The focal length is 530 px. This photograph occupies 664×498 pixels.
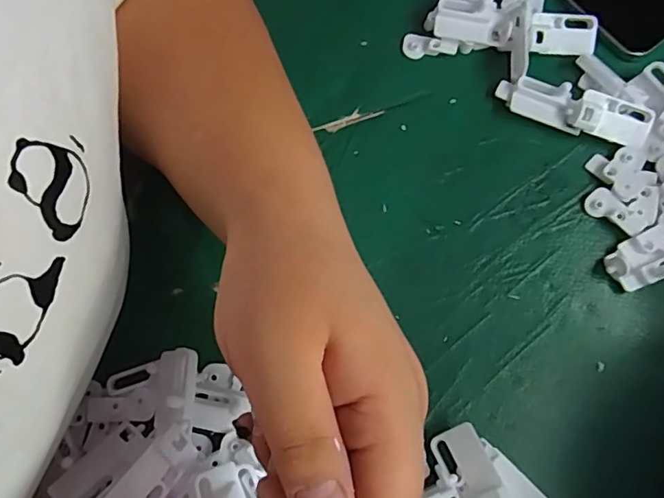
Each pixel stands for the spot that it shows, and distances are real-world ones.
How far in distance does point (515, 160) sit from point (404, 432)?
0.754ft

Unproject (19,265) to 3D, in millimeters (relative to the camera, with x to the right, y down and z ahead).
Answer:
(-104, 6, 171)

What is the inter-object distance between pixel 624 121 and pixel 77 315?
0.326 meters

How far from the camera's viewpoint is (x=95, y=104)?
8.03 inches

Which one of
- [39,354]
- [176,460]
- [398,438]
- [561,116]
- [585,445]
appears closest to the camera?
[398,438]

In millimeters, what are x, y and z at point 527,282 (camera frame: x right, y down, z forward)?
(114, 19, 318)

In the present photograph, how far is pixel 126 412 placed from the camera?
10.85 inches

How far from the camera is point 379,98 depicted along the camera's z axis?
1.131 feet

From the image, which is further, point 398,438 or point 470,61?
point 470,61

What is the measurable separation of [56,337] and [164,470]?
0.091m

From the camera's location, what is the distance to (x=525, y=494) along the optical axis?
281 mm

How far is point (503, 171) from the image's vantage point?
336mm

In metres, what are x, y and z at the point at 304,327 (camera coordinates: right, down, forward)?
(-0.008, 0.023, 0.157)

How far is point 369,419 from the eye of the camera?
0.516 ft

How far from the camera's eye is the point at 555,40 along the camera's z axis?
0.355m

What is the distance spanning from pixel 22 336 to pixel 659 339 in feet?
1.084

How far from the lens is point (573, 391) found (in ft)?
1.003

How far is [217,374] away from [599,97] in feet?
0.922

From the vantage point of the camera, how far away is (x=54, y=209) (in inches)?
7.06

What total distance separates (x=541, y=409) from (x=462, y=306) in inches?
2.72

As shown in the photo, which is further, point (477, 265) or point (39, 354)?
point (477, 265)

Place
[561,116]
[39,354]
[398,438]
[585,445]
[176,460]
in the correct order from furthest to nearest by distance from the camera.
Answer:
[561,116] → [585,445] → [176,460] → [39,354] → [398,438]

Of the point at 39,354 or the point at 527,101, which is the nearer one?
the point at 39,354
